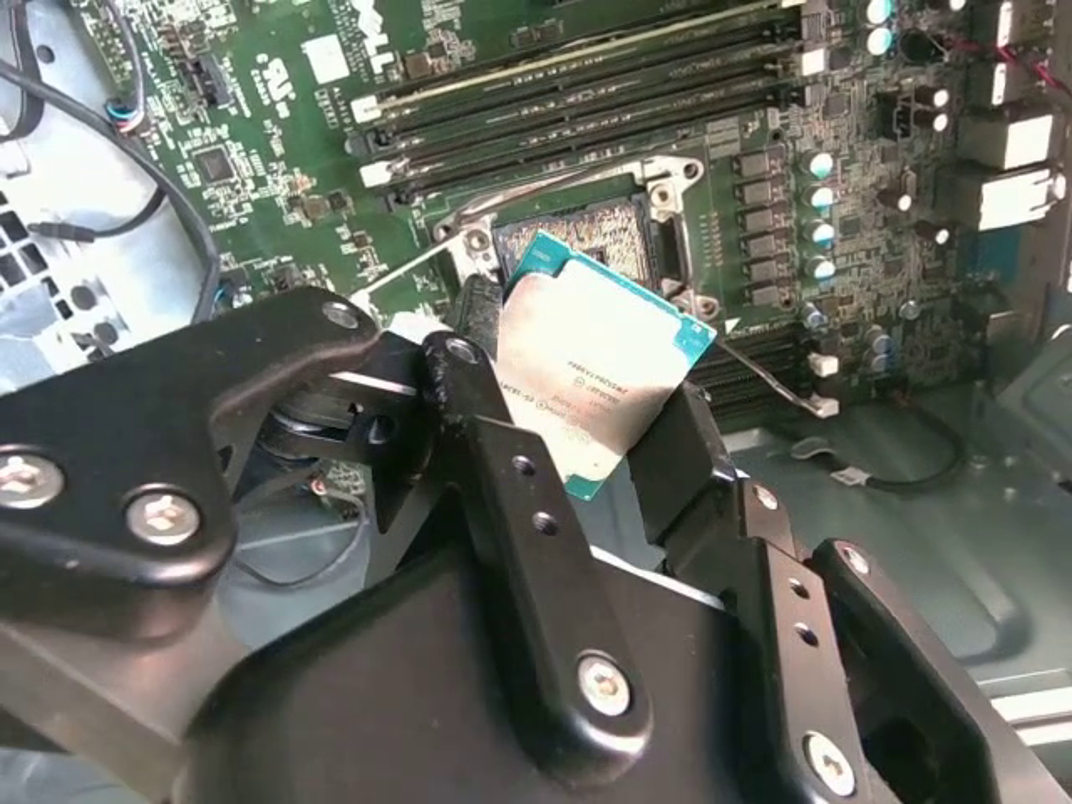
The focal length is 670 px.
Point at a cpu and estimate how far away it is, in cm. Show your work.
Pixel: (595, 359)
Edge pixels: (503, 303), (653, 419)
Apparent size = √((653 − 503)² + (419 − 303)²) = 190 px
Real size ≈ 4.1 cm
Depth = focal length × real size ÷ apparent size = 670 × 4.1 ÷ 190 = 14.5 cm
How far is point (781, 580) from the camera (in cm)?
9.4
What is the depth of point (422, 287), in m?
0.267
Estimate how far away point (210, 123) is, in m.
0.235
